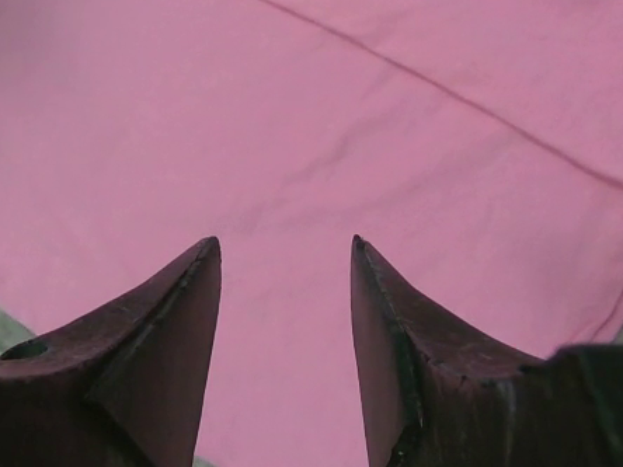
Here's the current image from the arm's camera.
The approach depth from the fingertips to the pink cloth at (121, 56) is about 23.2 cm.
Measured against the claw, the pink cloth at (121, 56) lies left.
